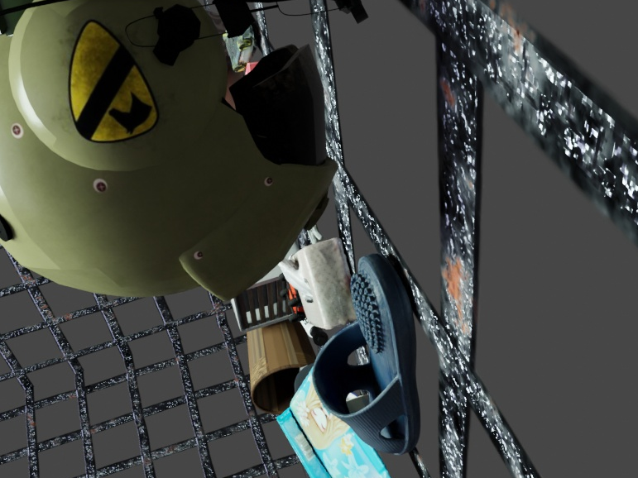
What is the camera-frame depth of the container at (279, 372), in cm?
135.9
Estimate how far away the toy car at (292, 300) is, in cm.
107.8
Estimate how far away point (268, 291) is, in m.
1.166
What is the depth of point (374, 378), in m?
0.640
